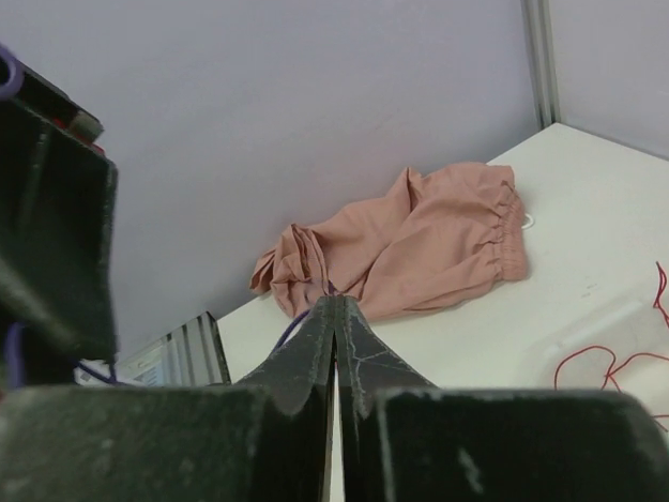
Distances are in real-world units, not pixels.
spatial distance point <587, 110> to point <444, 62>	10.3in
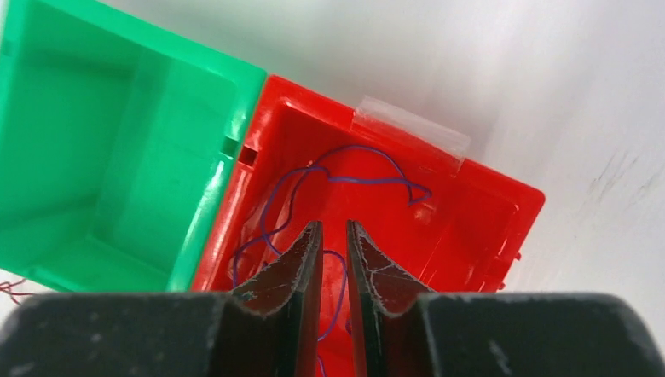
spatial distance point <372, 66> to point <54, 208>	8.2in
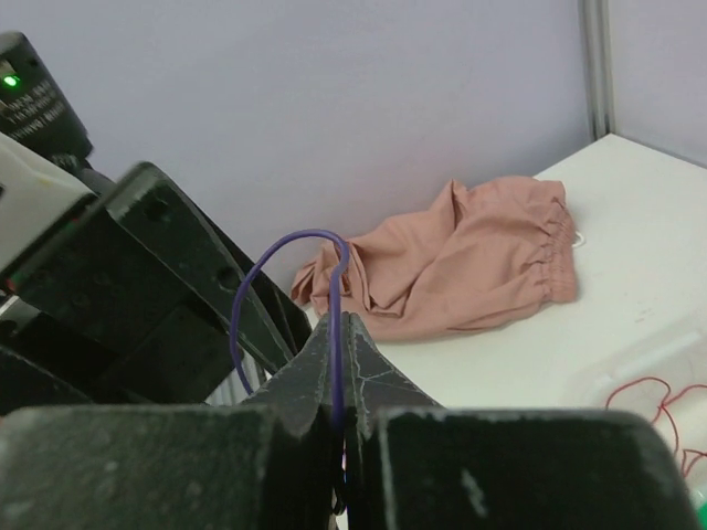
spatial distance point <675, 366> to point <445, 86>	19.2in
